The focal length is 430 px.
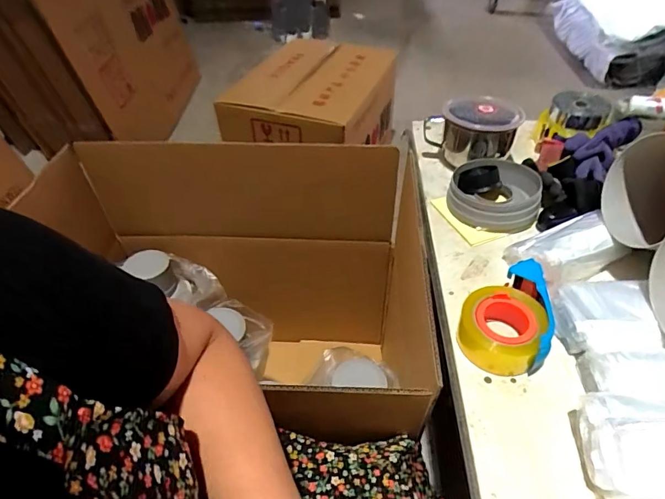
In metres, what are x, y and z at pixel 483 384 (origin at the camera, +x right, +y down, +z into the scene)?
(0.189, 0.169, 0.544)

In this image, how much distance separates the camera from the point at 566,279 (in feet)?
1.978

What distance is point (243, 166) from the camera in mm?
857

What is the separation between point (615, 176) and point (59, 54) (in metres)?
1.996

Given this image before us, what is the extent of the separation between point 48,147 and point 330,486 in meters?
2.191

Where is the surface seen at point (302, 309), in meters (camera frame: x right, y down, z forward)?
(-0.082, 0.164, 1.188)

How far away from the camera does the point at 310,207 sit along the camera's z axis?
922 millimetres

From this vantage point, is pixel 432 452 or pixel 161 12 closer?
pixel 432 452

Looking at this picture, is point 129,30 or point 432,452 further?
point 129,30

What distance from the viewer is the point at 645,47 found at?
75.58 inches

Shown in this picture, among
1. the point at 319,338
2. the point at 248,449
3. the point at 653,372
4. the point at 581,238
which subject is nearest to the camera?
the point at 248,449

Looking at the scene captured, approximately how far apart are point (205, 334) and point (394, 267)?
26.60 inches

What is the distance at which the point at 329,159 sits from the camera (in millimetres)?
814

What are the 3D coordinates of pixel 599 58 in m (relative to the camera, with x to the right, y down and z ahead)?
(1.233, -0.881, 2.002)

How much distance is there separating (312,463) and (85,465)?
0.315 metres

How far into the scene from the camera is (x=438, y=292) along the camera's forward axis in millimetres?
650

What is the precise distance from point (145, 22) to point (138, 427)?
89.92 inches

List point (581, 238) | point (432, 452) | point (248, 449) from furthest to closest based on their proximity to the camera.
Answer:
point (432, 452), point (581, 238), point (248, 449)

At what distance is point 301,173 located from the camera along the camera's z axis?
0.849 m

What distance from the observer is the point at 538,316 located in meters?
0.539

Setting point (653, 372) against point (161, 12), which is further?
point (161, 12)

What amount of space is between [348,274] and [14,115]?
72.93 inches

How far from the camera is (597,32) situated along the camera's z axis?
77.19 inches
